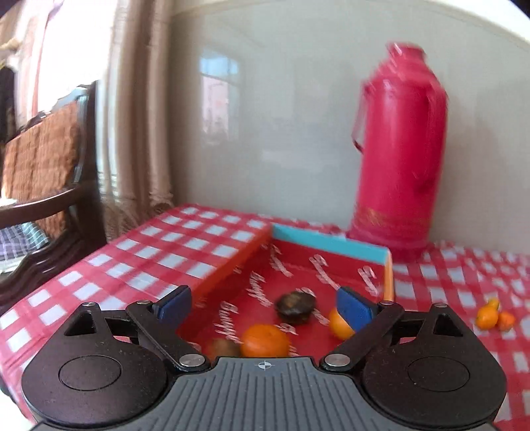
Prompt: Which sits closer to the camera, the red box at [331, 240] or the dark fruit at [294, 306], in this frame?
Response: The dark fruit, by the look of it.

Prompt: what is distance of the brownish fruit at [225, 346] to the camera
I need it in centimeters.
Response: Looks like 18.2cm.

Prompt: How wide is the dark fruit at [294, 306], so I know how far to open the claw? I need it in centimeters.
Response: That'd be about 3.8cm.

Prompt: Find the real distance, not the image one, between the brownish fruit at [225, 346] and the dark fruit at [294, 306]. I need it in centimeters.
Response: ~8.7cm

